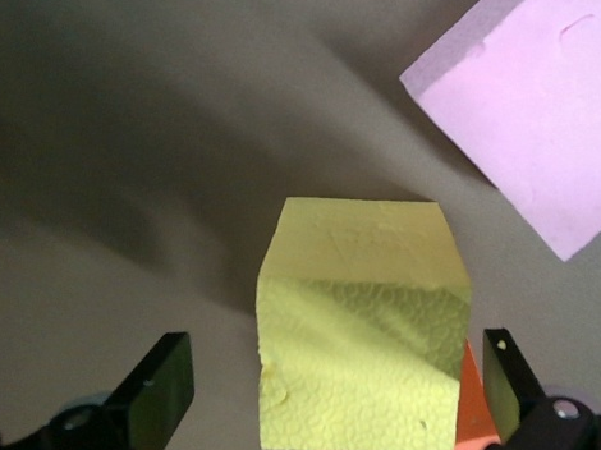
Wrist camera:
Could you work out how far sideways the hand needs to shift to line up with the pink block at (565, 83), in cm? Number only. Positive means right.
6.0

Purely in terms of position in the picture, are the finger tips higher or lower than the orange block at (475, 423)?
higher

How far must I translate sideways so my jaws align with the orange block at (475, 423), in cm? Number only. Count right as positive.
4.5

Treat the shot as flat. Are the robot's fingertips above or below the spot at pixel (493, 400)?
above

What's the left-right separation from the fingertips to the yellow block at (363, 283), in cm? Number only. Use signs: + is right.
0.8

